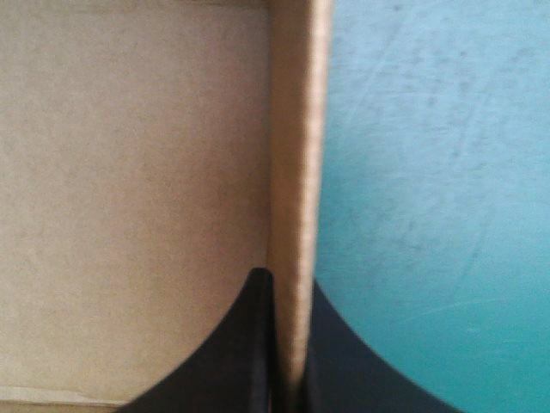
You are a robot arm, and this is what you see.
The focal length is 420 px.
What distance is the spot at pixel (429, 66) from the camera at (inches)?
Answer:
6.5 inches
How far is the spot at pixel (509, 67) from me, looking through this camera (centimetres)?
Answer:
16.4 centimetres
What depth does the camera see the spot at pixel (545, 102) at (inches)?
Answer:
6.6 inches
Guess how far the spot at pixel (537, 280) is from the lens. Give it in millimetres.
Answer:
183 millimetres
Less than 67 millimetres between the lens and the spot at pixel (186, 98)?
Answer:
No
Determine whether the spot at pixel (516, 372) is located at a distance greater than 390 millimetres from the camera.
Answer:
No
